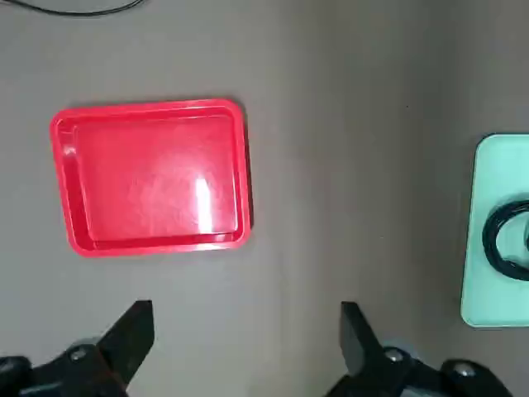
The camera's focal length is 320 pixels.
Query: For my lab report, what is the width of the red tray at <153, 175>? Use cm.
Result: roughly 32.9 centimeters
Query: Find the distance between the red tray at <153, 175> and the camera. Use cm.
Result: roughly 57.8 centimeters
